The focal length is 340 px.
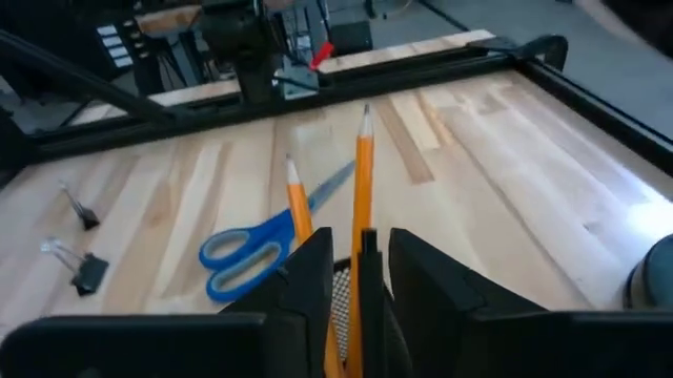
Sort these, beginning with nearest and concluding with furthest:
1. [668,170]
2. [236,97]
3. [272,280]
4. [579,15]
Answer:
[272,280]
[668,170]
[236,97]
[579,15]

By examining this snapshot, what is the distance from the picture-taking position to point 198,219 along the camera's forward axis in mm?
342

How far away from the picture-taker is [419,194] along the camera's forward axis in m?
0.319

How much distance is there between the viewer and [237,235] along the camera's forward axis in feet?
1.002

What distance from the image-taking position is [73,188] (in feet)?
1.395

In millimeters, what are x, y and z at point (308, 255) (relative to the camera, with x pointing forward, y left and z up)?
(83, 6, -17)

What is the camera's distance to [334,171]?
367 mm

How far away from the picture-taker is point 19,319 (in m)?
0.280

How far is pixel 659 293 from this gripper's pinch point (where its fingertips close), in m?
0.190

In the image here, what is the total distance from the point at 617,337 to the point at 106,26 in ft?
5.703

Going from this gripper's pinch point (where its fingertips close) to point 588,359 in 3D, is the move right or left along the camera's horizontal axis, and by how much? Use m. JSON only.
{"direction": "right", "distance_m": 0.017}

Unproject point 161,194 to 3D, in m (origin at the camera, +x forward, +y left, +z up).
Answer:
(0.385, 0.196, -0.009)

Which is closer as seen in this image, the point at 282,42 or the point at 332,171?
the point at 332,171

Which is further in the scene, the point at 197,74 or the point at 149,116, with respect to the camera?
the point at 197,74

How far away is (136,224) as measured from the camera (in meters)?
0.352

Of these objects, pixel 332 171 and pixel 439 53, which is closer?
pixel 332 171

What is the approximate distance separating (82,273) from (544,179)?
41.4 cm

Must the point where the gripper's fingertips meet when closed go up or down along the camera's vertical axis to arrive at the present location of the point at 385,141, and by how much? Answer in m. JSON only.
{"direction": "up", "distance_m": 0.071}

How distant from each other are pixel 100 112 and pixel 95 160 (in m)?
0.183

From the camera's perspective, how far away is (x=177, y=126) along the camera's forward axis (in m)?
0.480

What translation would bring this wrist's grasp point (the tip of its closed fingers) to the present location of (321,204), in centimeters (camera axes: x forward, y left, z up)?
(22.0, 2.3, 0.2)

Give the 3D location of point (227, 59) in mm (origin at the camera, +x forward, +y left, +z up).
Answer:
(438, 138, 164)

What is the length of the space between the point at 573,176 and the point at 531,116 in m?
0.110

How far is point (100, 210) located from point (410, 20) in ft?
11.988

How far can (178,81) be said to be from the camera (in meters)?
1.466

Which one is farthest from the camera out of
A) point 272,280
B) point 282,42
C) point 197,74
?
point 197,74

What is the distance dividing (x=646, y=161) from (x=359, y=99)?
321 mm
